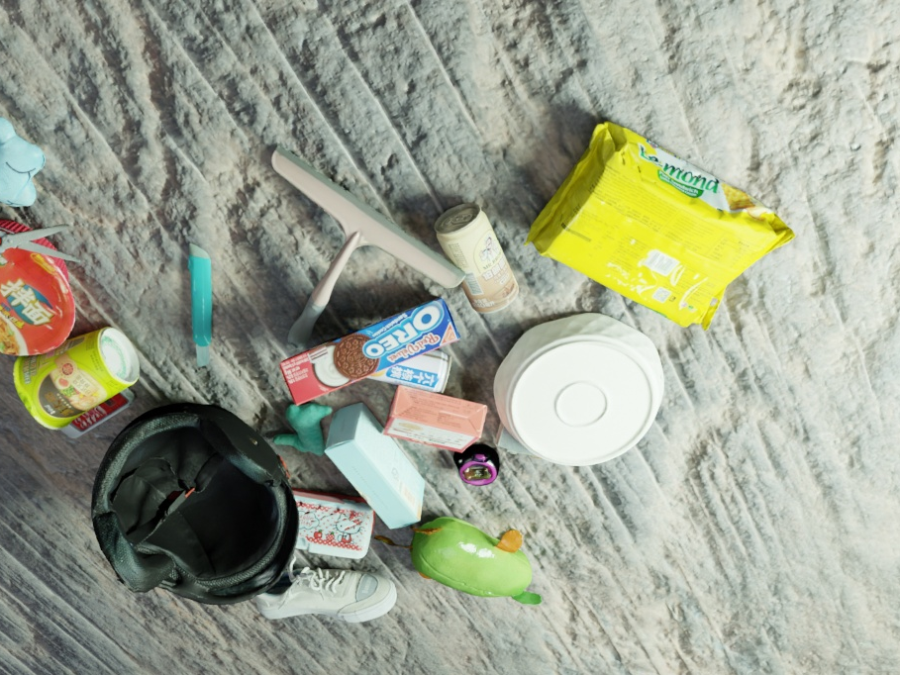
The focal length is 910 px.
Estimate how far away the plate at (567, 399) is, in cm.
109.8
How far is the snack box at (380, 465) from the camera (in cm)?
122.4
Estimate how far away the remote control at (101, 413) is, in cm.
125.3
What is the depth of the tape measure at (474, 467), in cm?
122.5
